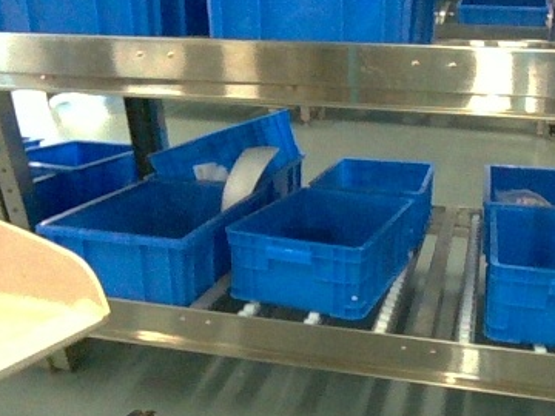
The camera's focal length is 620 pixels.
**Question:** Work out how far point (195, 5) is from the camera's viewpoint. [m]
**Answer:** 1.24

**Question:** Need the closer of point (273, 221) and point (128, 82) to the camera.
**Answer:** point (128, 82)

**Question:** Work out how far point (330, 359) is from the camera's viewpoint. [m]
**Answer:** 1.22

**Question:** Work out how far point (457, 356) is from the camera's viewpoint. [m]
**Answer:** 1.14

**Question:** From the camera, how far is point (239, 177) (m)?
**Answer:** 1.59

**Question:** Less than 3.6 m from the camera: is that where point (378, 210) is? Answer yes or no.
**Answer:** yes

